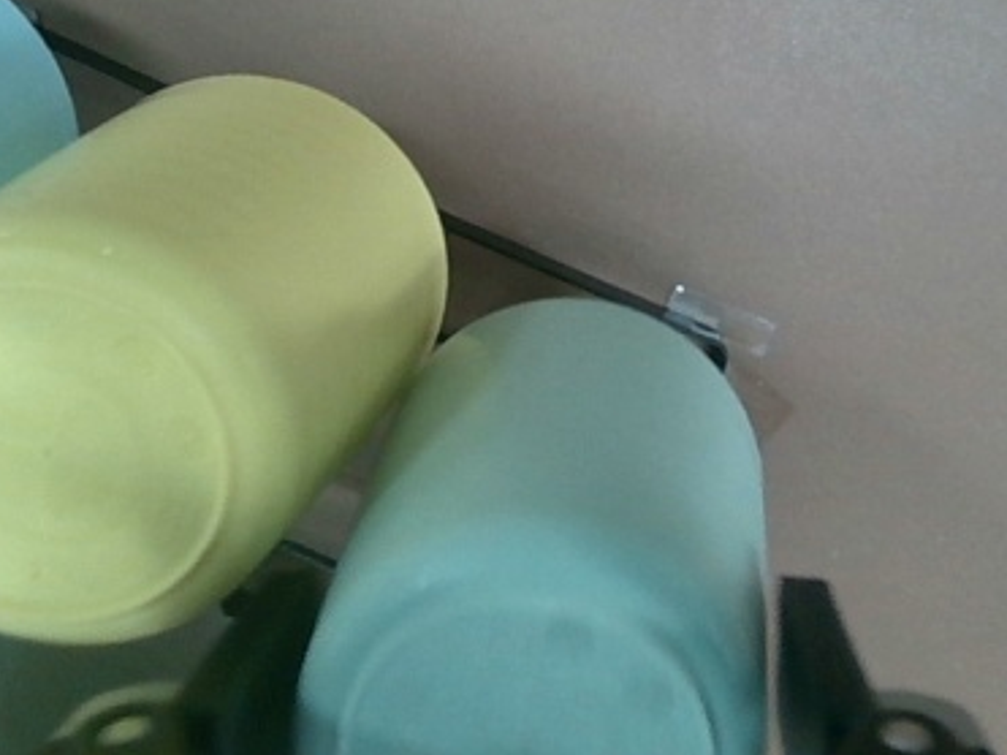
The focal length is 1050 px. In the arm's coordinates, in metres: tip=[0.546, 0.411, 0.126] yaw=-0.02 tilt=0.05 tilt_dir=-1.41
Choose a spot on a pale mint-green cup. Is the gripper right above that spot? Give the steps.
Pale mint-green cup: at (541, 628)
Spot straight below the gripper: (556, 623)
Error right in the picture ≈ 0.000 m
Error up in the picture ≈ 0.025 m
Picture right, in the arm's axes = (cos(yaw), sin(yaw)) = (cos(-0.02), sin(-0.02)) = (1.000, -0.020)
Picture up, in the arm's axes = (-sin(yaw), cos(yaw)) = (0.020, 1.000)
Move = error right * picture right + error up * picture up = 0.000 * (1.000, -0.020) + 0.025 * (0.020, 1.000) = (0.001, 0.025) m
New position = tip + move = (0.546, 0.411) + (0.001, 0.025) = (0.547, 0.436) m
Distance to move = sqrt(0.001^2 + 0.025^2) = 0.025 m
Lined up (within 0.02 m)? 0.025 >= 0.02, so no
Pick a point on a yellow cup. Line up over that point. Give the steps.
Yellow cup: at (134, 359)
Spot straight below the gripper: (556, 623)
Error right in the picture ≈ -0.048 m
Error up in the picture ≈ 0.052 m
Picture right, in the arm's axes = (cos(yaw), sin(yaw)) = (cos(-0.02), sin(-0.02)) = (1.000, -0.020)
Picture up, in the arm's axes = (-sin(yaw), cos(yaw)) = (0.020, 1.000)
Move = error right * picture right + error up * picture up = -0.048 * (1.000, -0.020) + 0.052 * (0.020, 1.000) = (-0.047, 0.053) m
New position = tip + move = (0.546, 0.411) + (-0.047, 0.053) = (0.499, 0.464) m
Distance to move = sqrt((-0.047)^2 + 0.053^2) = 0.071 m
Lined up before the move (within 0.02 m)? 0.071 >= 0.02, so no
